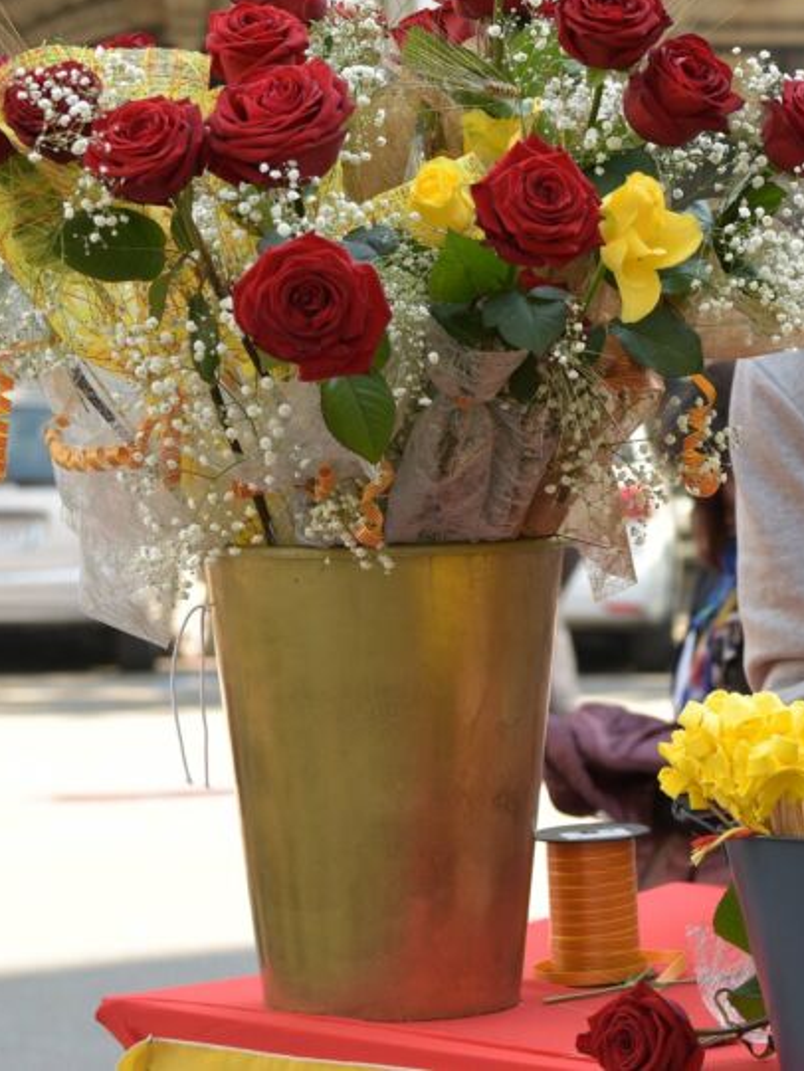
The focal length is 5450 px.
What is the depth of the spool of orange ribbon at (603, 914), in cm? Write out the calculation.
Endpoints: (596, 820), (596, 988)
Real span ≈ 14.8 cm
Apparent span = 988 - 820 = 168 px
Depth = focal length * real span / apparent span = 5450 * 14.8 / 168 = 480.1 cm
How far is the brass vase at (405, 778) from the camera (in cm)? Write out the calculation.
Endpoints: (393, 548), (393, 1020)
Real span ≈ 38.1 cm
Apparent span = 1020 - 548 = 472 px
Depth = focal length * real span / apparent span = 5450 * 38.1 / 472 = 439.9 cm
